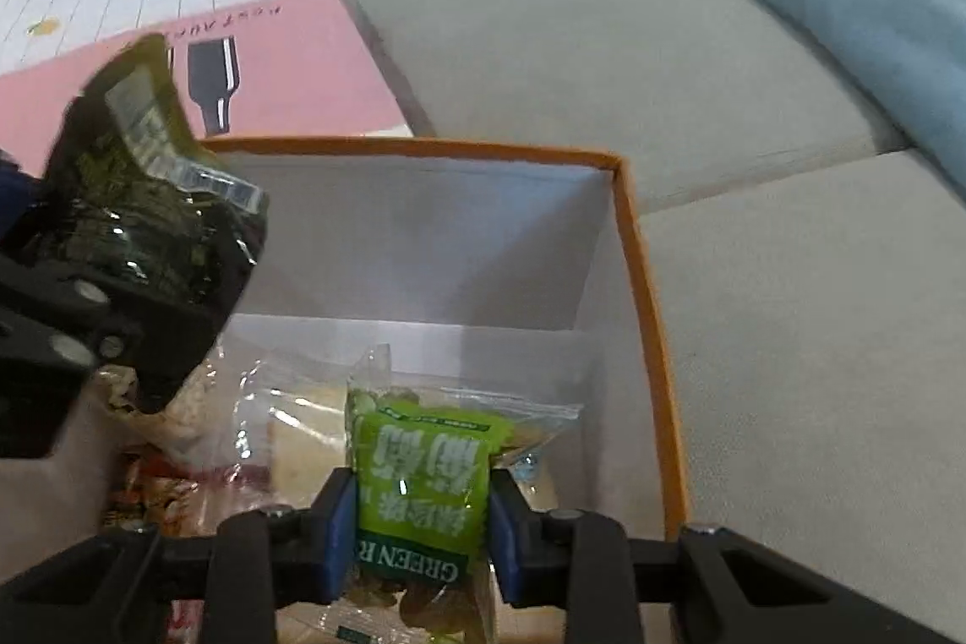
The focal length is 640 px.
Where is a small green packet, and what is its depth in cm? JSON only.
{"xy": [421, 460], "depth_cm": 13.0}
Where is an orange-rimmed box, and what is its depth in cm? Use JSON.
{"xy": [496, 265], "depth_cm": 27.8}
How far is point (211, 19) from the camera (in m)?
0.55
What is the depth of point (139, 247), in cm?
14.4
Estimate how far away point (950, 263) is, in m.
0.33
